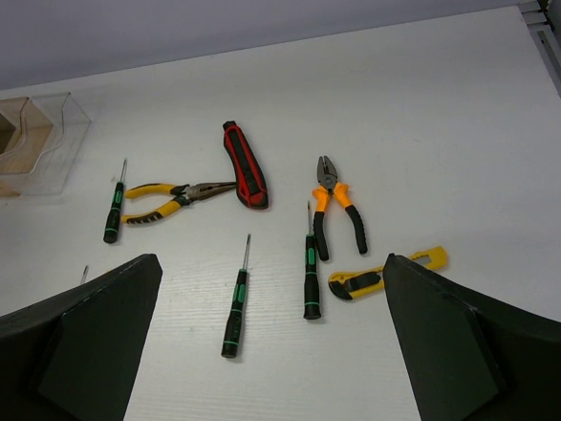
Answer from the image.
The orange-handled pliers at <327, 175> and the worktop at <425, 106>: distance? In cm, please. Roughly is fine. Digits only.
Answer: 17
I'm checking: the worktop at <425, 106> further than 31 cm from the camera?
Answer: yep
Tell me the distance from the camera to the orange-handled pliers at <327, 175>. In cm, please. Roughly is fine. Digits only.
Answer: 47
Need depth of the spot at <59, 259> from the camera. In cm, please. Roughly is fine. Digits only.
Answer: 50
